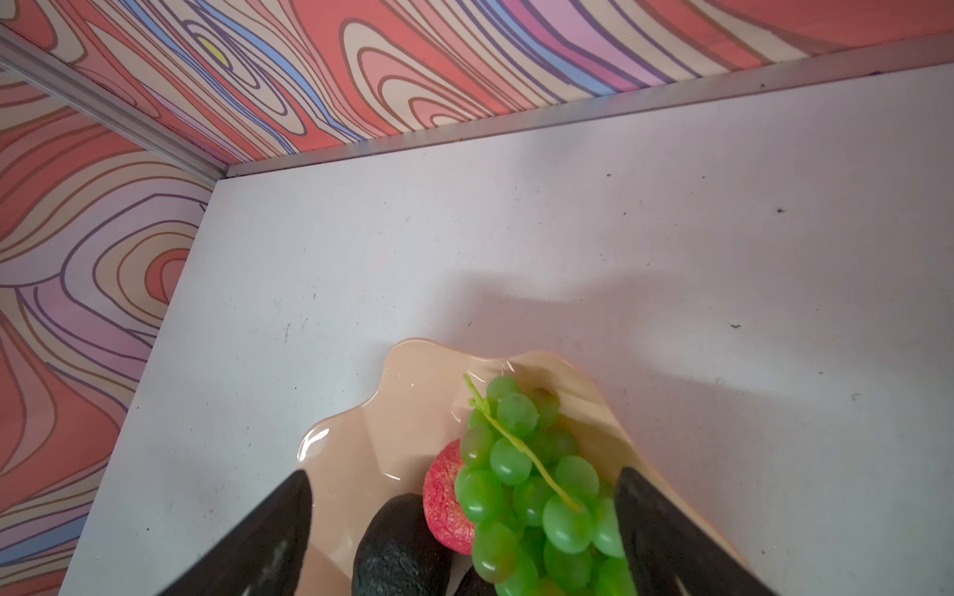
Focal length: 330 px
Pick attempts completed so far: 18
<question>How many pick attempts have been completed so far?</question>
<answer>So far, 18 pick attempts have been completed.</answer>
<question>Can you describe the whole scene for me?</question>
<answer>A beige bowl with a wavy rim sits on a white surface, holding a bunch of green grapes, a round red item and dark, bumpy items. Two dark, blurry gripper fingers reach in from the bottom of the view. Behind the surface are panels with a colorful swirling pattern in red, pink, cream, purple and blue.</answer>
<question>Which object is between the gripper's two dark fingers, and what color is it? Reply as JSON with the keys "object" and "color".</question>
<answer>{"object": "bunch of grapes", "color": "green"}</answer>
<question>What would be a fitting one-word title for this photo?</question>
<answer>Fruit</answer>
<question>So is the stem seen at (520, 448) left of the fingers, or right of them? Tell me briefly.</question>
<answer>Easy: right.</answer>
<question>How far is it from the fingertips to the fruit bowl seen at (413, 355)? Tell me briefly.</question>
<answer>129 mm in a straight line.</answer>
